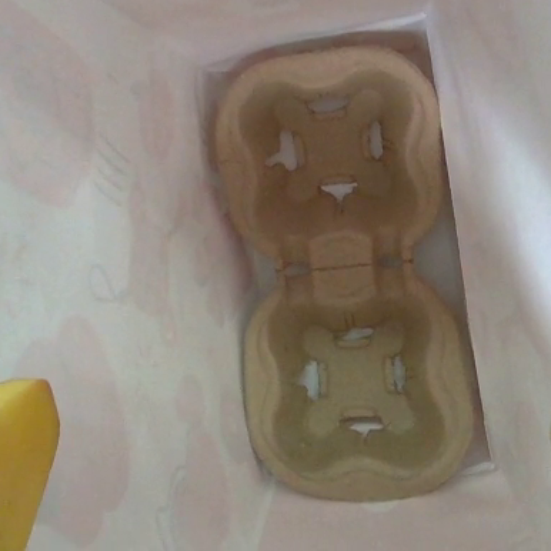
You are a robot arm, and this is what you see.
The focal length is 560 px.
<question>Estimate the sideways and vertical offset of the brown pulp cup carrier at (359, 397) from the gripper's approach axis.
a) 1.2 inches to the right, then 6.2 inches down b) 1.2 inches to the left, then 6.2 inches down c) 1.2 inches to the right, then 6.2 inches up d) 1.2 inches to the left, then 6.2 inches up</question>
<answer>a</answer>
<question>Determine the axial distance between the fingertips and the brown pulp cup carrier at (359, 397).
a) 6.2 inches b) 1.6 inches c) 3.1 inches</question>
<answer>a</answer>
